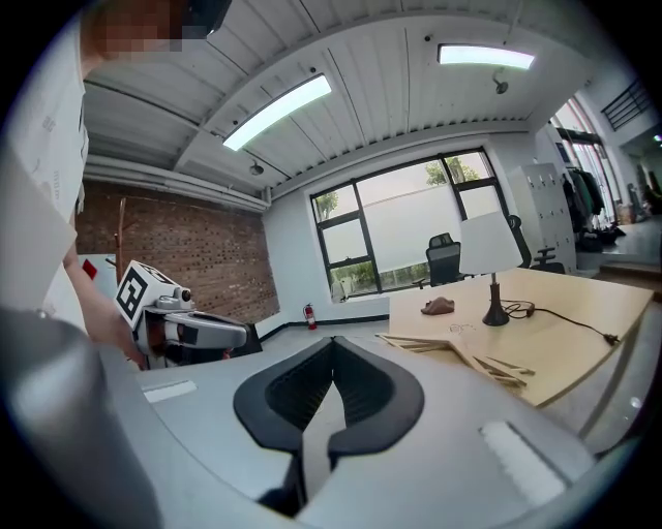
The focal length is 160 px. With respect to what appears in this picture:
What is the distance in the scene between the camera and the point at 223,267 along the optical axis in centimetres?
220.0

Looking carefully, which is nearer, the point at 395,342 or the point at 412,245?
the point at 395,342

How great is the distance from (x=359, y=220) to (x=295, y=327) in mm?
2466

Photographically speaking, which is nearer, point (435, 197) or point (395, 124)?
point (395, 124)

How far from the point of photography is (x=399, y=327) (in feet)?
1.97

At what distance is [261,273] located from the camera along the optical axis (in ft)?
9.60

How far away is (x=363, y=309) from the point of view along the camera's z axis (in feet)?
8.56

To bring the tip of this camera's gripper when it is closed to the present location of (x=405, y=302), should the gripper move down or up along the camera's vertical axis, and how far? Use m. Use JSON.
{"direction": "down", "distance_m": 0.212}

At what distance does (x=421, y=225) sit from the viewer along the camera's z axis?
96.91 inches

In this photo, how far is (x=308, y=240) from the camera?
9.558 feet

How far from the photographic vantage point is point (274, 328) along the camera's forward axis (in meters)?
2.83

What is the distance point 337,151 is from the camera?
7.611 ft

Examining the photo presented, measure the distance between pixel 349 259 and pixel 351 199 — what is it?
1139mm

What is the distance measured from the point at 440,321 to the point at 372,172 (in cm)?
284.7

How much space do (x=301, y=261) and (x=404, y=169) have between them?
261.3 centimetres

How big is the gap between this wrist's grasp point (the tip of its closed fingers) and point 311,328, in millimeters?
2910

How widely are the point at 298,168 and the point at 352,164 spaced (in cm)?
96.9

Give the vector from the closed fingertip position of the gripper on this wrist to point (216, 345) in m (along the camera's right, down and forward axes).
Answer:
(-0.125, 0.046, 0.033)

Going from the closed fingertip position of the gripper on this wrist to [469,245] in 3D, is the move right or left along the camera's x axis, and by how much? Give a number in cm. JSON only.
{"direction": "right", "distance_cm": 43.2}

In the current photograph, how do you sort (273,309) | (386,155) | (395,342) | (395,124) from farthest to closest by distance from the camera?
1. (273,309)
2. (386,155)
3. (395,124)
4. (395,342)

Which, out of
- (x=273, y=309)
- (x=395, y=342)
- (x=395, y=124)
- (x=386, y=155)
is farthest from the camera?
(x=273, y=309)

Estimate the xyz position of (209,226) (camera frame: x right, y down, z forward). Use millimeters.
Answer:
(-1951, -506, 2066)

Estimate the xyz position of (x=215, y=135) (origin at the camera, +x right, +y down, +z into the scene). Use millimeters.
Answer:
(-1428, -1499, 1329)

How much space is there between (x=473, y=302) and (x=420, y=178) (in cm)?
264.3

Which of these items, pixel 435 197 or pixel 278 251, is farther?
pixel 278 251

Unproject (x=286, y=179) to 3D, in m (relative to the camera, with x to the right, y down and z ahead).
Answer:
(-0.922, -1.564, 2.804)

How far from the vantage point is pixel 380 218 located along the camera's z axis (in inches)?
105.79
